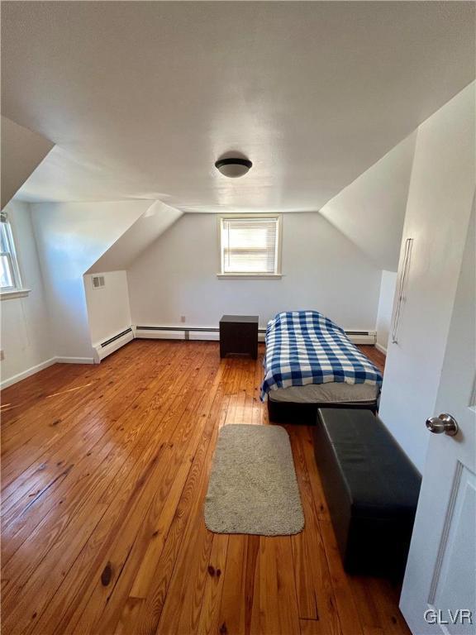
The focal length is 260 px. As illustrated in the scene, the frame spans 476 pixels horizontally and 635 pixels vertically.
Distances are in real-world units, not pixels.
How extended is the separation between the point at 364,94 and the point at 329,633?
6.95ft

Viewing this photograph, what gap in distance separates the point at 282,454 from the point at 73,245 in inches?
129

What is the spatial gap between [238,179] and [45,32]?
61.7 inches

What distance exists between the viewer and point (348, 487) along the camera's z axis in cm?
120

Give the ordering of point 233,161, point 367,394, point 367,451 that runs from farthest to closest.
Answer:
point 367,394
point 233,161
point 367,451

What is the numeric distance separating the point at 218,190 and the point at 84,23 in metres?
1.92

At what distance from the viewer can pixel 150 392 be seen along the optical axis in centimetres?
285

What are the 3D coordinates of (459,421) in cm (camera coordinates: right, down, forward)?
(66, 31, 79)

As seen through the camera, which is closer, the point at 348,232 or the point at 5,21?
the point at 5,21

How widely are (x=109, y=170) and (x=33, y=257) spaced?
6.68 ft

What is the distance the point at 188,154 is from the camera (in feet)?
5.31

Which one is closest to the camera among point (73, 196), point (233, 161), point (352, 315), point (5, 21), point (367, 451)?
point (5, 21)

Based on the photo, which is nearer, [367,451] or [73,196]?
[367,451]

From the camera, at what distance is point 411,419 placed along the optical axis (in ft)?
4.38

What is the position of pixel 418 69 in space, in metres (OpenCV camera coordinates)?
(0.61, -0.84, 0.89)

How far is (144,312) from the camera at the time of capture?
14.8ft

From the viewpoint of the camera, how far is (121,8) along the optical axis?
662 mm

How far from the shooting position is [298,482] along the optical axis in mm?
1703

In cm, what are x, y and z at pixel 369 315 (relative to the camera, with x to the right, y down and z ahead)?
(207, -3, 411)

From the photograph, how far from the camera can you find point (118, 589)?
3.82ft

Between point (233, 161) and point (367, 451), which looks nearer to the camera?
point (367, 451)

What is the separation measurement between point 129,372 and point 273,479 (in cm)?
229

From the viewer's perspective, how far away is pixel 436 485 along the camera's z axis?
0.87m
